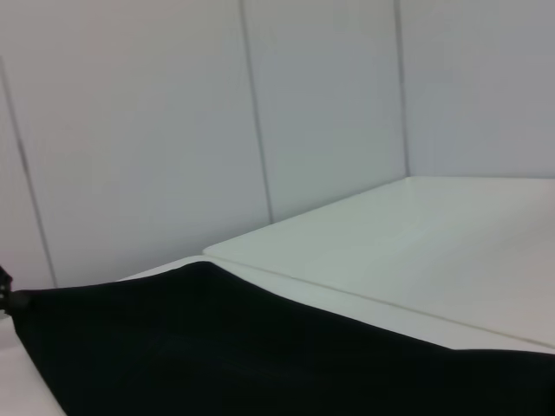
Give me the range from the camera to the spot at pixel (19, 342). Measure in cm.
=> approximately 63 cm
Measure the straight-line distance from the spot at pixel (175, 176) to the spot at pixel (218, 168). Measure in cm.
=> approximately 8 cm
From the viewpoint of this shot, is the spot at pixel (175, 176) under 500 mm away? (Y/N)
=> N
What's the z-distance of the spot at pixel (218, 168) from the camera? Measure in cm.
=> approximately 97 cm
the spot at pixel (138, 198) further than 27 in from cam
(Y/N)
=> Y
